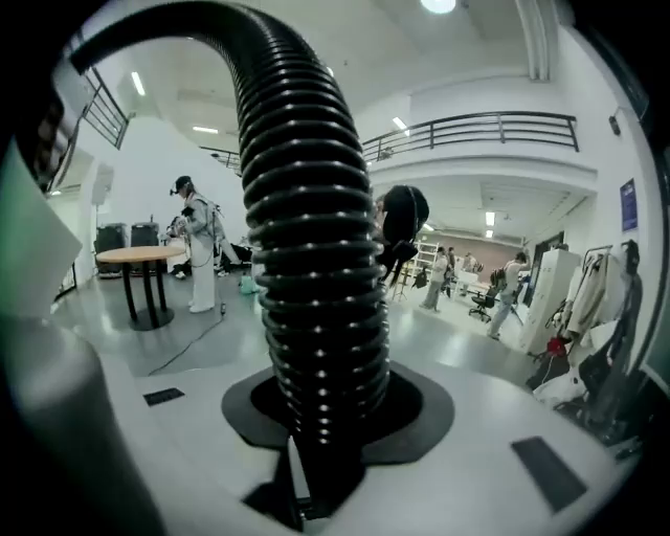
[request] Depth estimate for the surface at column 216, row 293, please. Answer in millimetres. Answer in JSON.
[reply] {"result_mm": 2120}
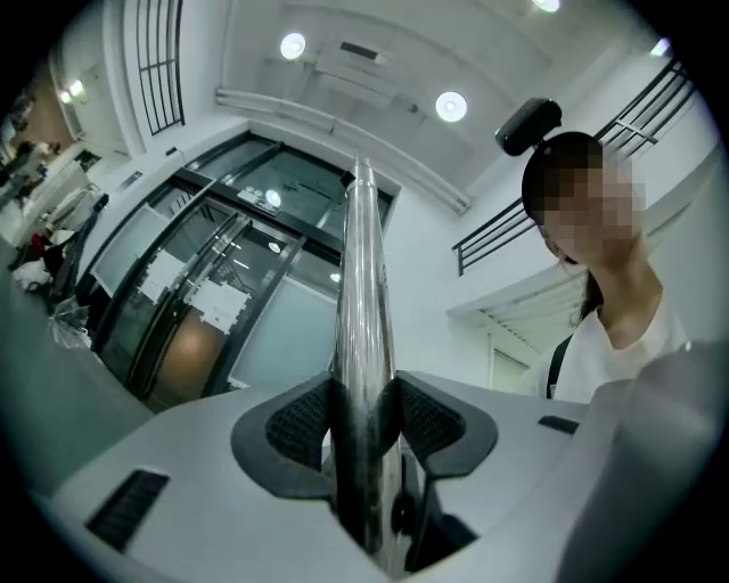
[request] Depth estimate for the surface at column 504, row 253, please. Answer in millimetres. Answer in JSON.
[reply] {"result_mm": 1766}
